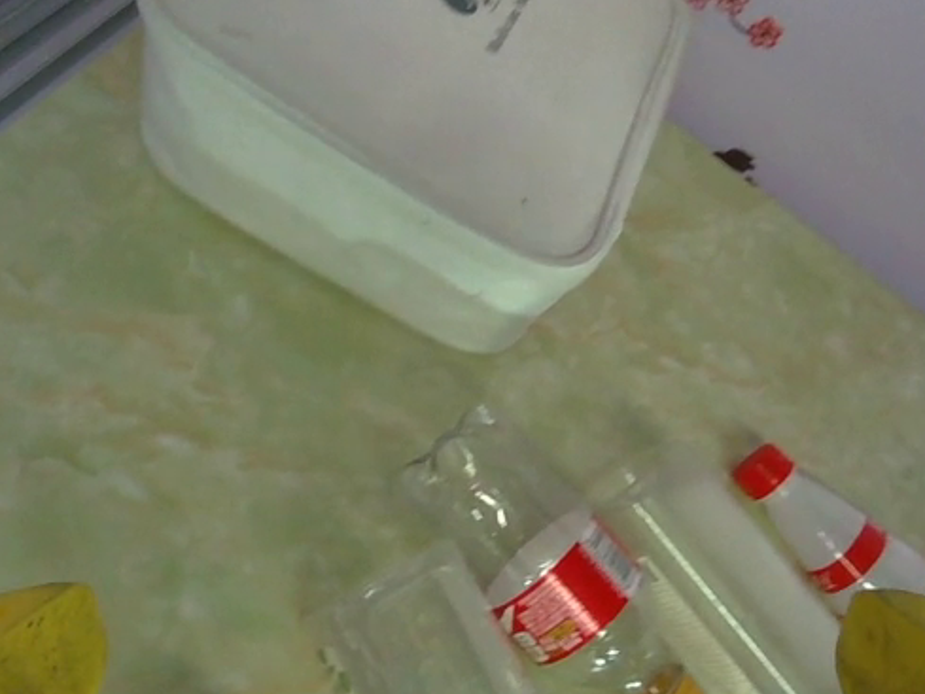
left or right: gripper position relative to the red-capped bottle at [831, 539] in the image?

left

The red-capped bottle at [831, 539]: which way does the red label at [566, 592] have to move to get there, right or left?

right

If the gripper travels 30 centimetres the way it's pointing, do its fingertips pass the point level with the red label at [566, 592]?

yep

